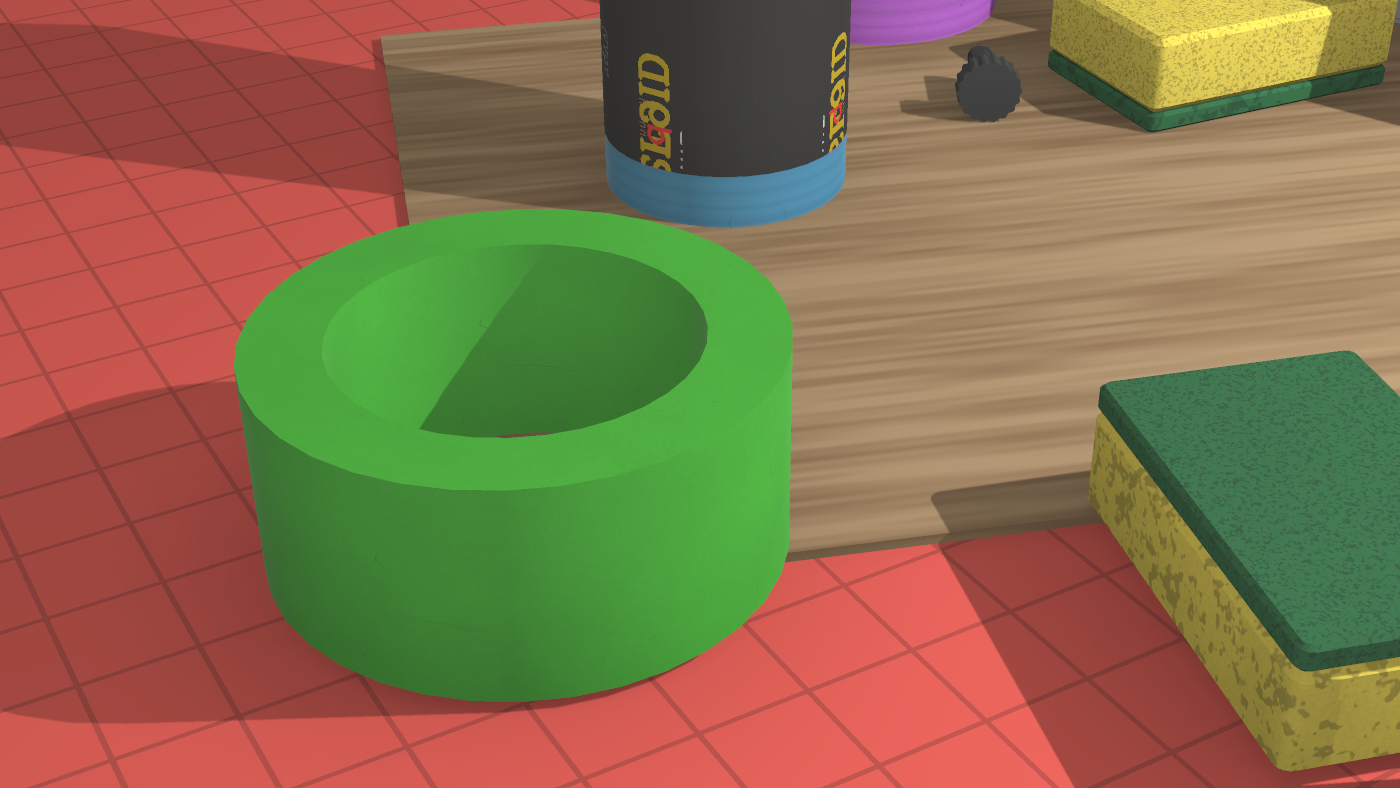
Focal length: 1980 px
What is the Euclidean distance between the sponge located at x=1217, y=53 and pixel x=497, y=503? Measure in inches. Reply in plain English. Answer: The direct distance between the sponge located at x=1217, y=53 and pixel x=497, y=503 works out to 12.6 inches.
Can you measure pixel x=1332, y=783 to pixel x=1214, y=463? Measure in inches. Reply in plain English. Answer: As the crow flies, pixel x=1332, y=783 to pixel x=1214, y=463 is 2.5 inches.
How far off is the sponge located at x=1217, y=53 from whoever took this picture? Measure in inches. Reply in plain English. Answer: Measured from the camera, the sponge located at x=1217, y=53 is 22.8 inches away.
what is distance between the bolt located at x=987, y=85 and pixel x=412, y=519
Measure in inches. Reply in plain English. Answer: The straight-line distance between the bolt located at x=987, y=85 and pixel x=412, y=519 is 11.6 inches.
